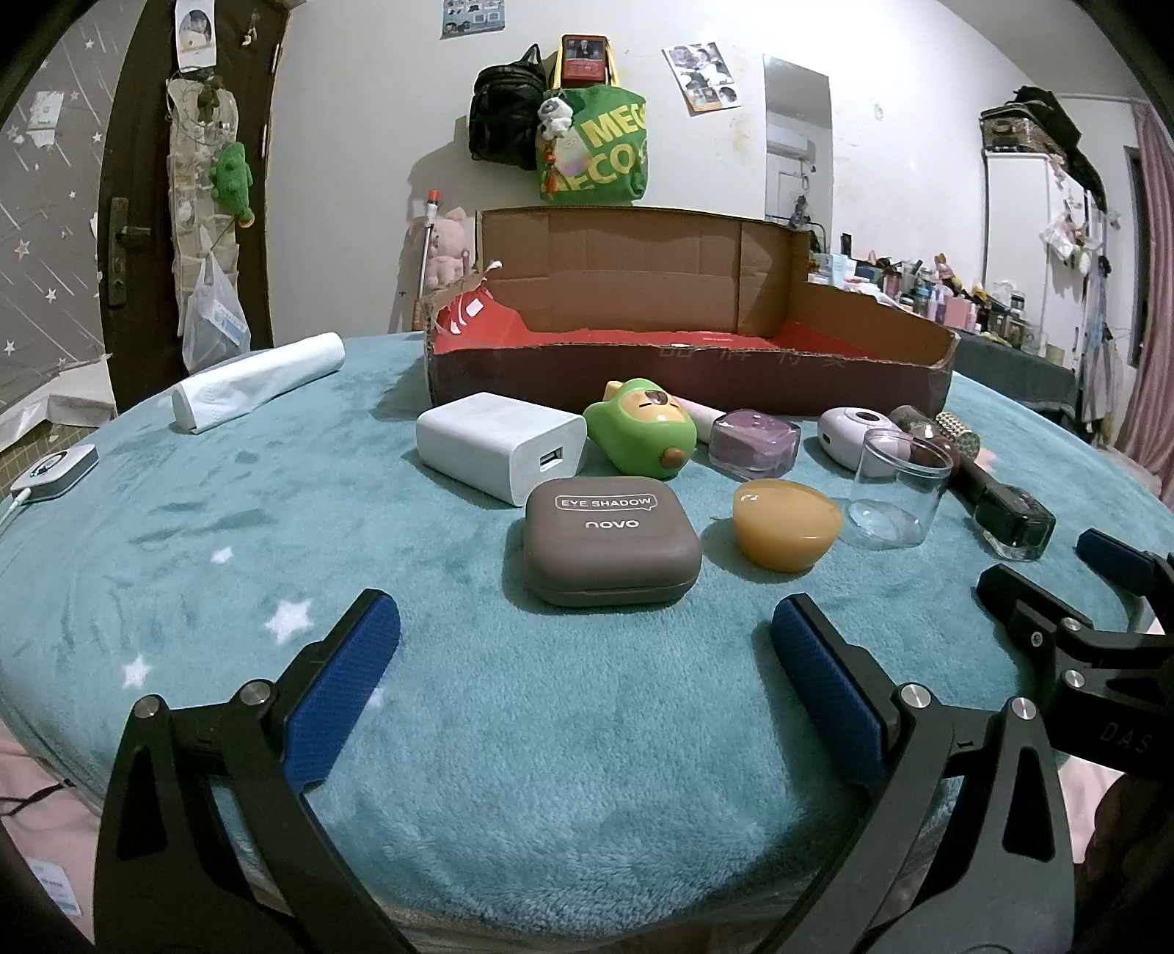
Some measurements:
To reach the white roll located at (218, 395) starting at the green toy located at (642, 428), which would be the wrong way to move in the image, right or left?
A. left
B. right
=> B
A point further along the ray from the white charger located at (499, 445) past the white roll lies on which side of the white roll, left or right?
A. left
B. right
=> A
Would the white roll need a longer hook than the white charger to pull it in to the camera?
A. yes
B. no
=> A
